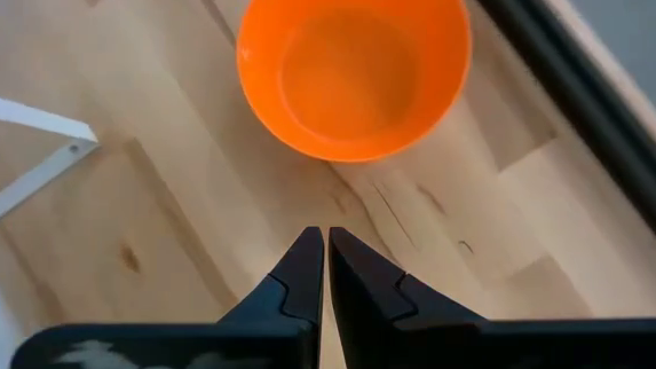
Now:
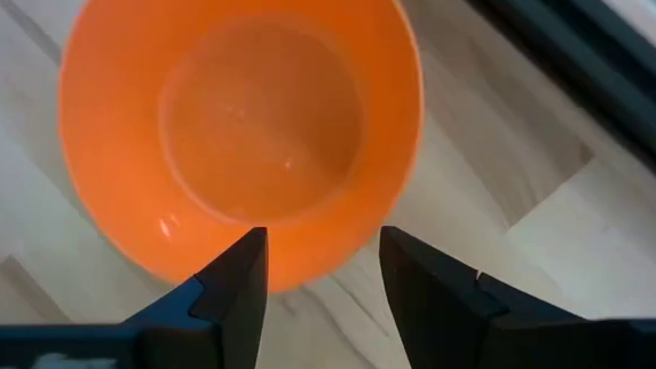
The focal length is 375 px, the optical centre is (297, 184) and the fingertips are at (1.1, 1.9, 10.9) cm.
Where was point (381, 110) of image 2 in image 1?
[433, 78]
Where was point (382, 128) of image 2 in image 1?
[431, 90]
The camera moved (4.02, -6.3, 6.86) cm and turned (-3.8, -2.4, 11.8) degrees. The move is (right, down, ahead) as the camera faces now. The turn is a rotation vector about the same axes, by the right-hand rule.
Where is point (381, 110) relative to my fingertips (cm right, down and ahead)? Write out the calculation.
In image 1: (433, 78)
Lens distortion: small
With the camera's turn undone = (433, 78) rotated by (3.8, 2.4, -11.8) degrees = (426, 20)
Parallax in y = 20 - 110 = -90 px
Pixels from centre = 20 - 184 = -164 px
Depth = (focal length · move down - pixels from centre · move ahead) / parallax = (375 · (-6.3) - (-164) · 6.86) / (-90) = (-2362.5 - (-1125.04)) / (-90) = -1237.46 / (-90) = 13.7 cm
Right of the camera = (x - centre x) · depth / focal length = (381 - 297) · 13.7 / 375 = 3.1 cm
Down from the camera = (y - centre y) · depth / focal length = (110 - 184) · 13.7 / 375 = -2.7 cm
Offset = (right, down, depth) - fingertips = (3.1, -2.7, 13.7) - (1.1, 1.9, 10.9) = (2.0, -4.6, 2.8) cm
Between the fingers? no
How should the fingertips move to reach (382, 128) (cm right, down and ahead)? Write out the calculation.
In image 1: (431, 90)
Lens distortion: small
With the camera's turn undone = (431, 90) rotated by (3.8, 2.4, -11.8) degrees = (426, 33)
Parallax in y = 33 - 128 = -95 px
Pixels from centre = 33 - 184 = -151 px
Depth = (focal length · move down - pixels from centre · move ahead) / parallax = (375 · (-6.3) - (-151) · 6.86) / (-95) = (-2362.5 - (-1035.86)) / (-95) = -1326.64 / (-95) = 14.0 cm
Right of the camera = (x - centre x) · depth / focal length = (382 - 297) · 14.0 / 375 = 3.2 cm
Down from the camera = (y - centre y) · depth / focal length = (128 - 184) · 14.0 / 375 = -2.1 cm
Offset = (right, down, depth) - fingertips = (3.2, -2.1, 14.0) - (1.1, 1.9, 10.9) = (2.1, -4.0, 3.1) cm
Between the fingers? no
